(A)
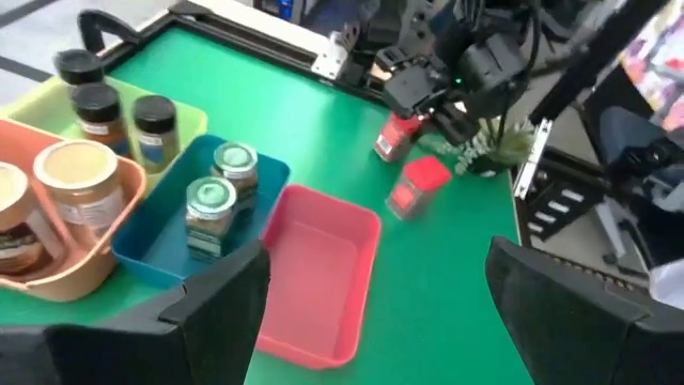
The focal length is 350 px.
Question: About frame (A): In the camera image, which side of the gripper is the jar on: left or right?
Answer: left

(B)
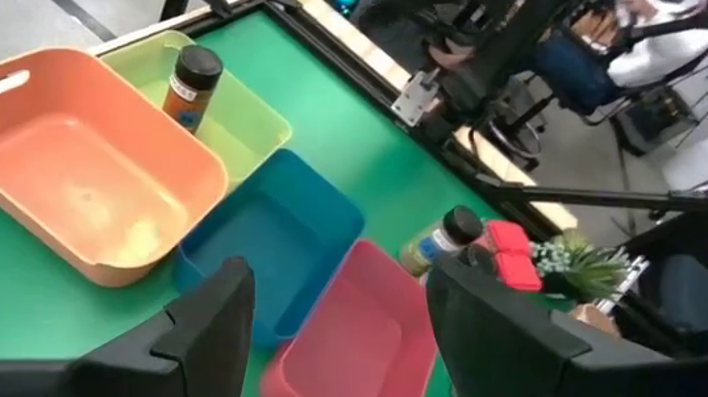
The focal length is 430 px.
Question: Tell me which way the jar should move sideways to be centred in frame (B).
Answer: right

